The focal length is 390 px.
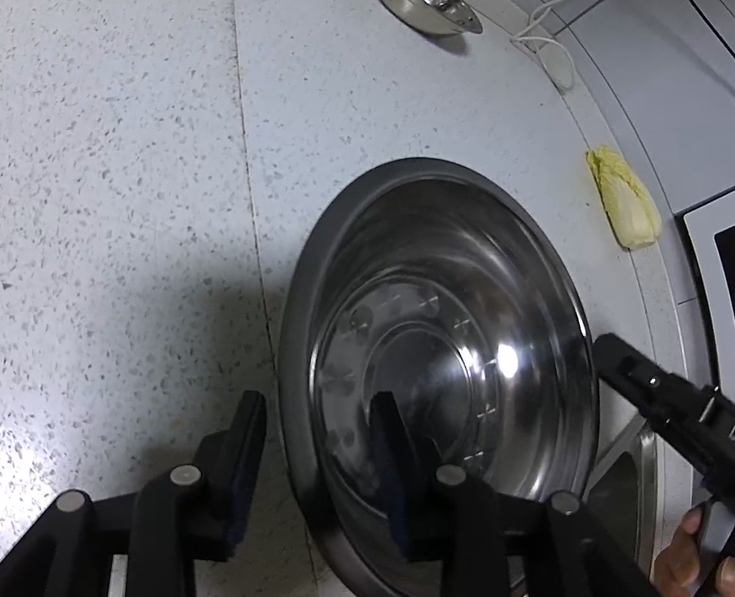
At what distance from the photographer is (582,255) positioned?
34.1 cm

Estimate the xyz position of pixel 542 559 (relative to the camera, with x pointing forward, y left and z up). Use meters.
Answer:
(0.062, -0.038, -0.054)

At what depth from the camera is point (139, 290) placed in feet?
0.384

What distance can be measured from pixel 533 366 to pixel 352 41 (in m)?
0.239

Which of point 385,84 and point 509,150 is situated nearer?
point 385,84

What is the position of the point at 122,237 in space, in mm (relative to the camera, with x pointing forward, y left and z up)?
(118, 86, 22)

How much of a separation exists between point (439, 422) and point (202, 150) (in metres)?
0.157

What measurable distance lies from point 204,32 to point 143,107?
0.071 metres

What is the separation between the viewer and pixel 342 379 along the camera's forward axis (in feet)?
0.484

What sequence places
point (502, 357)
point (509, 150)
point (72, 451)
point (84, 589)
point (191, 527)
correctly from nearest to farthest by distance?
1. point (84, 589)
2. point (191, 527)
3. point (72, 451)
4. point (502, 357)
5. point (509, 150)

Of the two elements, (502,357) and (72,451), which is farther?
(502,357)

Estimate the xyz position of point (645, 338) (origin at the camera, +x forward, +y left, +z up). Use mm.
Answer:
(441, -392, -55)

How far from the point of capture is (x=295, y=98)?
18.4cm

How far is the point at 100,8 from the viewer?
5.10 inches

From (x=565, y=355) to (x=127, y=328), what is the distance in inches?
7.65

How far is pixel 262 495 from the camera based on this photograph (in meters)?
0.121

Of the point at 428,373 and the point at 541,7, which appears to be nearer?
the point at 428,373

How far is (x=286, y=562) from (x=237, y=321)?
0.305 ft

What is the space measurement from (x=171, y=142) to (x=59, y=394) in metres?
0.108

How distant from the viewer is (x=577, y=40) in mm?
500

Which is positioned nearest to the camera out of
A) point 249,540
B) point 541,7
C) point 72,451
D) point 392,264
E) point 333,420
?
point 72,451

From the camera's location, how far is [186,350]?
4.78 inches

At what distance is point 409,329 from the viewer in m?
0.169
